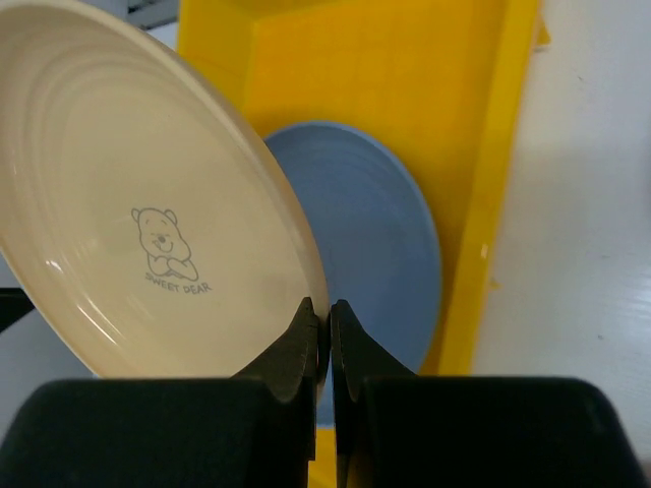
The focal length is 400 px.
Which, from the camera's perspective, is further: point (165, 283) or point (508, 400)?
point (165, 283)

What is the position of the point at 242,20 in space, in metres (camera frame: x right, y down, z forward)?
(-0.073, -0.184, 0.319)

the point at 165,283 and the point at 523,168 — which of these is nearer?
the point at 165,283

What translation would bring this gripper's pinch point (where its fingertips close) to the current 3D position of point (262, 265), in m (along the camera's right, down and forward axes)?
(-0.024, -0.015, 0.007)

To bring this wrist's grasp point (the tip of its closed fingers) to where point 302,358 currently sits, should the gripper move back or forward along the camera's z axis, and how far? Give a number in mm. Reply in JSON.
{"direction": "back", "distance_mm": 60}

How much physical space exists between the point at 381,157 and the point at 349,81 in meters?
0.074

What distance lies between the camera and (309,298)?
132 mm

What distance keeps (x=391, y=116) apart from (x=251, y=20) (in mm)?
159

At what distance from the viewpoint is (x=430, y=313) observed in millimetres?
226

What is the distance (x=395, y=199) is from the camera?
0.240 m

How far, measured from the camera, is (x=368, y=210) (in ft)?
0.826

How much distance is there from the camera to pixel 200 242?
0.169 metres

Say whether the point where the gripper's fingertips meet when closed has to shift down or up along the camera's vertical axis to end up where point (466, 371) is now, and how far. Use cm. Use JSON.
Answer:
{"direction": "down", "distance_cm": 3.1}

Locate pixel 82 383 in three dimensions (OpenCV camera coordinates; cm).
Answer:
(-2.1, 1.2, 3.4)

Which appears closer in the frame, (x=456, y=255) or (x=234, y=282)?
(x=234, y=282)

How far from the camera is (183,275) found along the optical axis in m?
0.181

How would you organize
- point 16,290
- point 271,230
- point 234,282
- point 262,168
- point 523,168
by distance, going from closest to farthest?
point 262,168
point 271,230
point 234,282
point 523,168
point 16,290

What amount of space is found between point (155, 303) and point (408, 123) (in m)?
0.177

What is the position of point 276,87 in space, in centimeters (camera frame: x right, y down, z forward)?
(-4.5, -12.7, 31.3)

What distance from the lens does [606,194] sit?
0.189 m

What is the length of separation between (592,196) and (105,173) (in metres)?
0.228

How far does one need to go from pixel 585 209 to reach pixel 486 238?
0.066 metres

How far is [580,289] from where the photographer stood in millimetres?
195

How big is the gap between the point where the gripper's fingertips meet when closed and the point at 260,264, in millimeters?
31

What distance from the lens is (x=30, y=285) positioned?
0.658 ft

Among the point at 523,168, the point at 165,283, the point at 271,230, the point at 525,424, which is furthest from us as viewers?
the point at 523,168

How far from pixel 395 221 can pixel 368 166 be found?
37mm
